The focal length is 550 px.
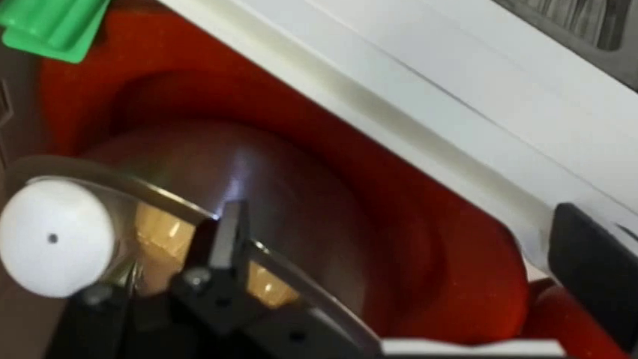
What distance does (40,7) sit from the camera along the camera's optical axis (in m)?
0.181

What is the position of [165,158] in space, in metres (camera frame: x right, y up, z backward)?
(-0.058, 0.008, -0.205)

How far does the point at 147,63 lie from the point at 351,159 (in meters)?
0.092

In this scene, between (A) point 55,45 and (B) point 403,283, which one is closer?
(A) point 55,45

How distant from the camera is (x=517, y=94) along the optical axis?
169mm

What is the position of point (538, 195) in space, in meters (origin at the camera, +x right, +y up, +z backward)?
(0.061, -0.004, -0.156)

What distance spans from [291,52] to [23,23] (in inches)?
3.82

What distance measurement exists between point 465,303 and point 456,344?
37mm

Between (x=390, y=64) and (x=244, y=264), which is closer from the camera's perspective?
(x=244, y=264)

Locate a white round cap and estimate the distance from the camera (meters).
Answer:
[53, 237], 0.202 meters

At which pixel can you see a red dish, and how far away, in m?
[456, 266], 0.242 m

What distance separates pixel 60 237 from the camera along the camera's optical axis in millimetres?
200

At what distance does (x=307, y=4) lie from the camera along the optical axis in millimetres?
160

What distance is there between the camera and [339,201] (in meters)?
0.229

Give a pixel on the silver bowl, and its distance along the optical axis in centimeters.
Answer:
[292, 214], 20.9 centimeters

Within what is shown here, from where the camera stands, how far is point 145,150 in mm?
208

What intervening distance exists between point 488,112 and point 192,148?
4.35 inches

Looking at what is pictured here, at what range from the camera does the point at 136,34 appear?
0.664ft

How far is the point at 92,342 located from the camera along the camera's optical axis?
0.094m
